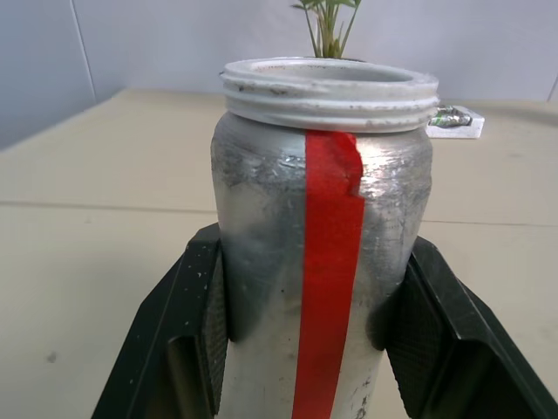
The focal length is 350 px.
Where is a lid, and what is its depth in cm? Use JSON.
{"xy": [310, 93], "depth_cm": 5.5}
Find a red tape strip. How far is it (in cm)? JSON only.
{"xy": [334, 163], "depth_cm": 5.7}
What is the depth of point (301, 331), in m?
0.067
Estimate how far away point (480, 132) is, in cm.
41.3
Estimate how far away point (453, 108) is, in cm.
41.7
